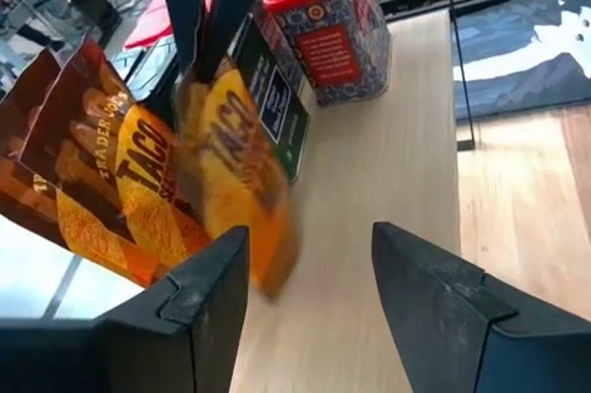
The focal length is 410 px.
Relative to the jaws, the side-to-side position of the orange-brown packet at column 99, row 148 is 8 centimetres left.
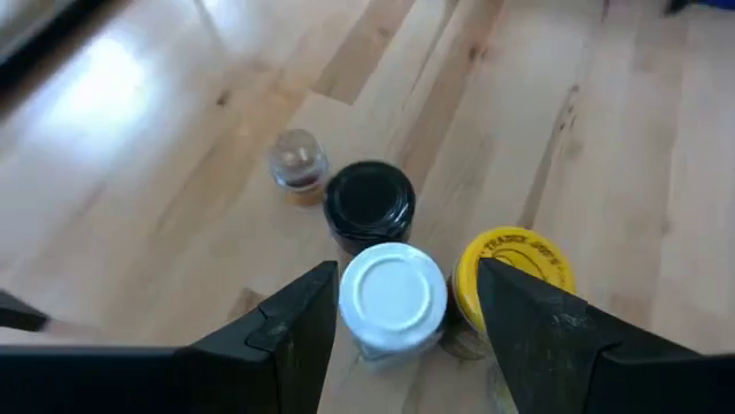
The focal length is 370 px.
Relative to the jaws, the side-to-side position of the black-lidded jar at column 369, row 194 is 1 centimetre left.
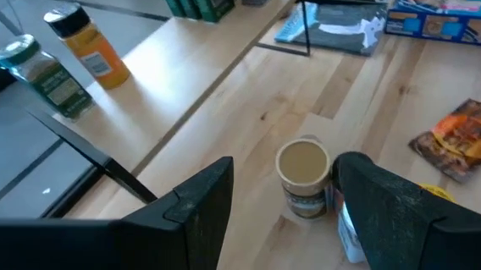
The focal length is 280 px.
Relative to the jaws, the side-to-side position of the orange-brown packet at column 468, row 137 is 28 centimetres right.
